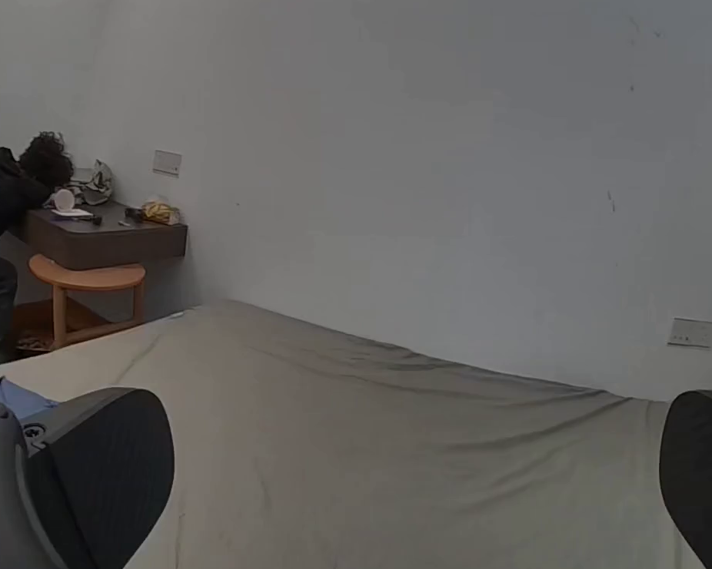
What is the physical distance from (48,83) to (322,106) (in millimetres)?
1522

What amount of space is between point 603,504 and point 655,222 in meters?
0.903

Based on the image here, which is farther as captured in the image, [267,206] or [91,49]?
[91,49]

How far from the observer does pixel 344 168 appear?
1515 mm

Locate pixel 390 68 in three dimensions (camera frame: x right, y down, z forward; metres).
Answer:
(0.108, -0.750, 1.389)

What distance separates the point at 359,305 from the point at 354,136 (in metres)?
0.606

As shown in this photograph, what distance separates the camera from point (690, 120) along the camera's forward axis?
1060 millimetres

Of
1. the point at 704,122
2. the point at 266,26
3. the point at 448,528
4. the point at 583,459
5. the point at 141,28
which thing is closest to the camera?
the point at 448,528

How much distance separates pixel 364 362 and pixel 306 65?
1.093 meters

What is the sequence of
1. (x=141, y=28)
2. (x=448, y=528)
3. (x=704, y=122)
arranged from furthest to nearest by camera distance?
(x=141, y=28) > (x=704, y=122) > (x=448, y=528)

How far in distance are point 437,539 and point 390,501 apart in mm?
127

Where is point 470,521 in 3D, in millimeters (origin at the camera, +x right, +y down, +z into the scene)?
(198, 464, 752)

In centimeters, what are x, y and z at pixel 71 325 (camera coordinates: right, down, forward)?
(-124.1, 23.7, 168.8)

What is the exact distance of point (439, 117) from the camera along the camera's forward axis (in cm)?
136.3

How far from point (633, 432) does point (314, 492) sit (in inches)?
35.07

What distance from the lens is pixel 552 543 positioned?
68.4cm

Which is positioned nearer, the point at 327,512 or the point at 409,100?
the point at 327,512

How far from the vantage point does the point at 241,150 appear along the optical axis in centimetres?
165.8

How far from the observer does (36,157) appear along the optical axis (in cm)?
143.6

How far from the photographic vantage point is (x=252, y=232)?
5.570 ft

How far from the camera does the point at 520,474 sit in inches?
35.46

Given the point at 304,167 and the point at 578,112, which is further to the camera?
the point at 304,167

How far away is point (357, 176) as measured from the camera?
1502mm
